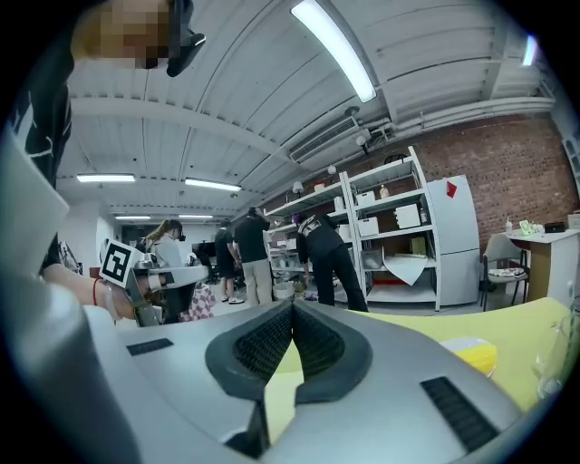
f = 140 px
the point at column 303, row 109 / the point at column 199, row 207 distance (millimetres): 4725
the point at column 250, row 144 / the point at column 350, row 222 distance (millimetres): 1920
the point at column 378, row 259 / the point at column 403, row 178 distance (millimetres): 1401
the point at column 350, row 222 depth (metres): 1.79
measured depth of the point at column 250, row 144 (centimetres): 189
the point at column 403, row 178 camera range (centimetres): 172
